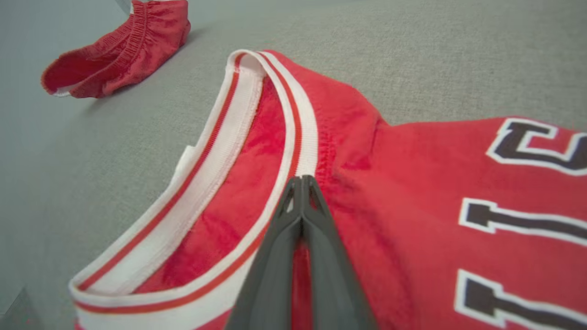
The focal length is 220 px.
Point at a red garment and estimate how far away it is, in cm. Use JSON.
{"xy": [113, 63], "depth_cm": 29.5}
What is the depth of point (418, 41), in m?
0.178
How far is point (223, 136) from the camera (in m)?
0.153
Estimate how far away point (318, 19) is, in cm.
25.9
